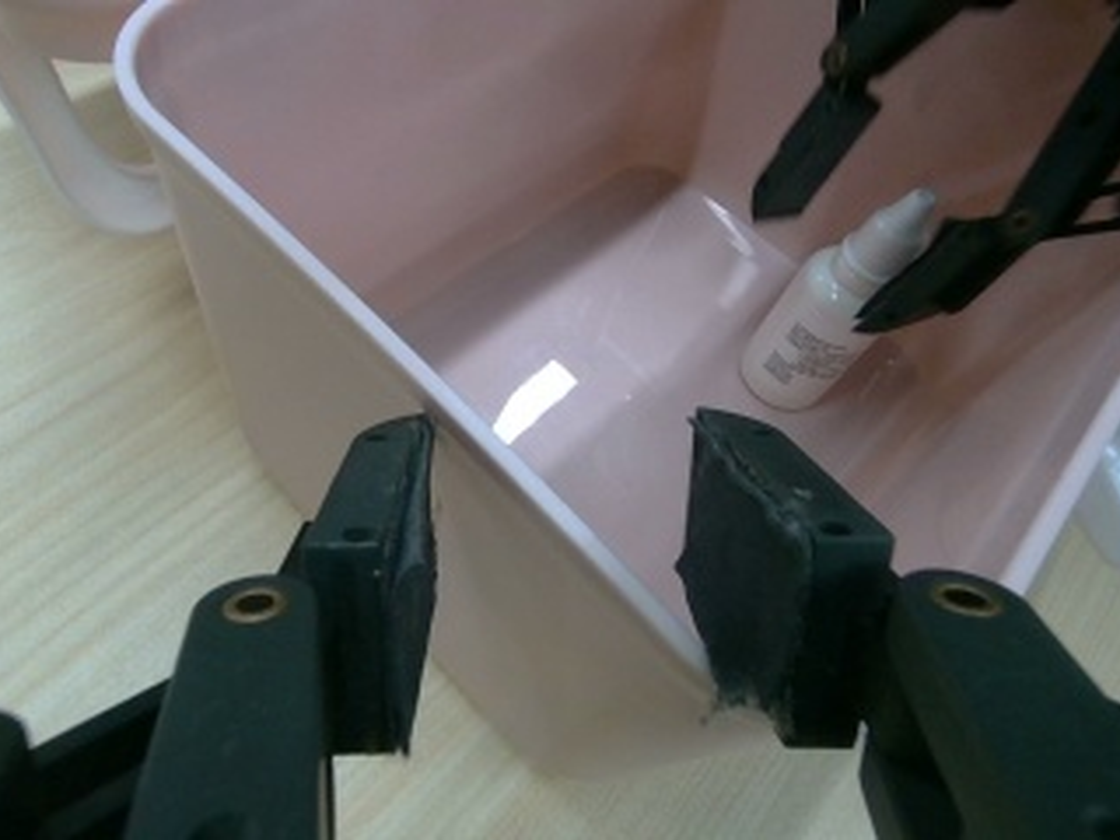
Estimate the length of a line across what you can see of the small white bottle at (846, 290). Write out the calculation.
Actual size ≈ 8.2 cm
Edges: (768, 399), (919, 189)
Size in the image = √((919 - 768)² + (399 - 189)²) = 259 px
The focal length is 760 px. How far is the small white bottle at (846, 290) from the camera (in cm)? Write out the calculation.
Depth = focal length × actual size / size in the image = 760 × 8.2 / 259 = 24.1 cm
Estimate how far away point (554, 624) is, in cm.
11.1
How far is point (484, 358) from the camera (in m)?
0.26
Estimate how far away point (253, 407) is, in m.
0.19
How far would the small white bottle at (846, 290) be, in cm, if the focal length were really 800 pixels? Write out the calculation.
Depth = focal length × actual size / size in the image = 800 × 8.2 / 259 = 25.3 cm
